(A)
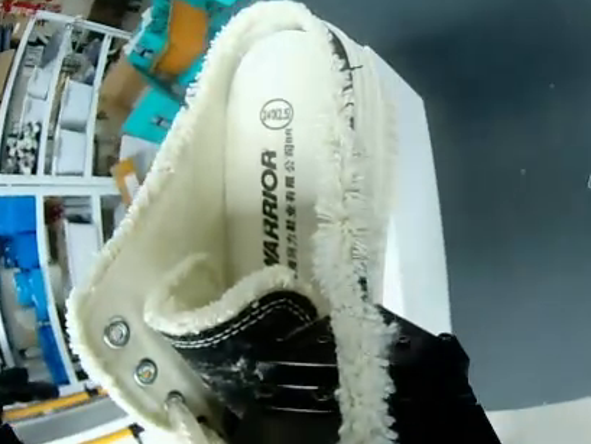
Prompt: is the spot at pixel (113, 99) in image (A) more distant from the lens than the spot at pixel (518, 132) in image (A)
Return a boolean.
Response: true

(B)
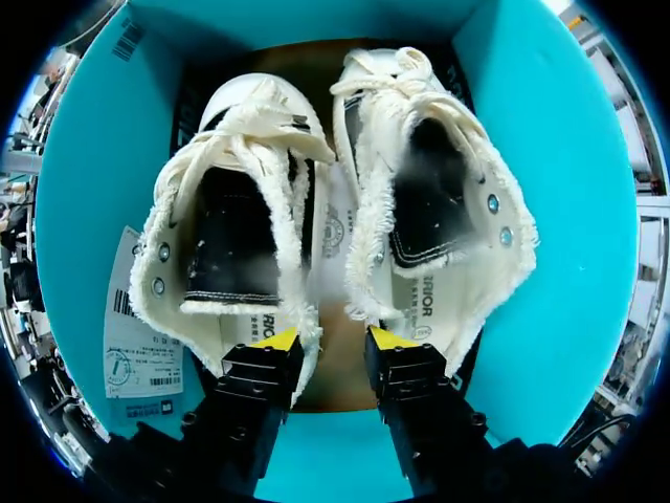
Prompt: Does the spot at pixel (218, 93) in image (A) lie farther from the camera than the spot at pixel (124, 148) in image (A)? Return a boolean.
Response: false

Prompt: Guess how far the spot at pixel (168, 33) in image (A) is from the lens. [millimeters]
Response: 1264

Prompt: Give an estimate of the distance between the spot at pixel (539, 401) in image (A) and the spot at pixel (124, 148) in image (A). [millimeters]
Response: 2263

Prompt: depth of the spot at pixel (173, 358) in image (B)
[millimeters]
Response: 116

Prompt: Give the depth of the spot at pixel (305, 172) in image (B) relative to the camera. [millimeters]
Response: 120

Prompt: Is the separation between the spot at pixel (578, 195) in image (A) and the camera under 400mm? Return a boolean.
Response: true

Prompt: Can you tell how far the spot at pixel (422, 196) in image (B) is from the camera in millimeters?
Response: 94

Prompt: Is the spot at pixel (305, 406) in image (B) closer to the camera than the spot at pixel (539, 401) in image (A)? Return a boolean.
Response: true

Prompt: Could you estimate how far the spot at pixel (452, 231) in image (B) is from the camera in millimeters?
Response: 86

